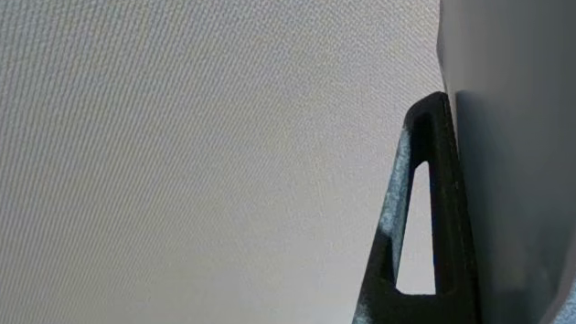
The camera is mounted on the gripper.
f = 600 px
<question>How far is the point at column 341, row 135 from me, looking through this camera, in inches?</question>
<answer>10.0</answer>
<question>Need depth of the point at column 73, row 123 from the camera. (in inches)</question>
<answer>8.4</answer>
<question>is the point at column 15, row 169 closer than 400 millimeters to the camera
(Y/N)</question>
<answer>Y</answer>
